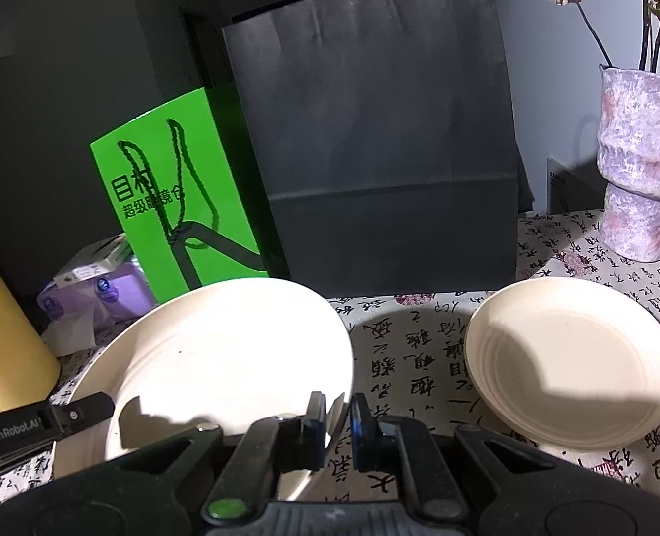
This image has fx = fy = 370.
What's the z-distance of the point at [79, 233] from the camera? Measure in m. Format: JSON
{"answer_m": 2.708}
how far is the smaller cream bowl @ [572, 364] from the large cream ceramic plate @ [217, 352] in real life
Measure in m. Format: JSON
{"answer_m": 0.299}
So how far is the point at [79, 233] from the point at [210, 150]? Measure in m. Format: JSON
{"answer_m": 3.142}
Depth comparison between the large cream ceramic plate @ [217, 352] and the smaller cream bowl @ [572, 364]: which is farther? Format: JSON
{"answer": "smaller cream bowl"}
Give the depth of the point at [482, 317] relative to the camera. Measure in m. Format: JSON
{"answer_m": 0.324}
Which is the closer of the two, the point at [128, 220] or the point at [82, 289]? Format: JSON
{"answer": "point at [128, 220]"}
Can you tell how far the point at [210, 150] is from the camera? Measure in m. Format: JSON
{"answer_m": 0.374}
